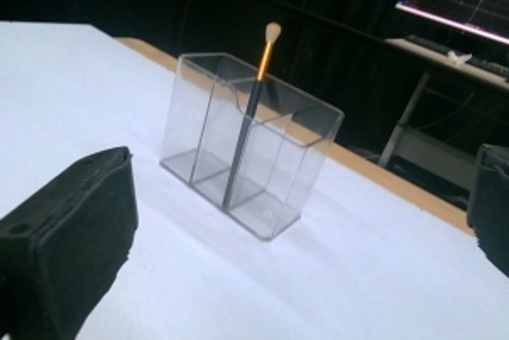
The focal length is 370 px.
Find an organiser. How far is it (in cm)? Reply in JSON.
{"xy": [251, 141], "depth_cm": 26.8}
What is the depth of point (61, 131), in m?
0.332
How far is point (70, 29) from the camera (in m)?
0.578
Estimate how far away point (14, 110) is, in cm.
33.7
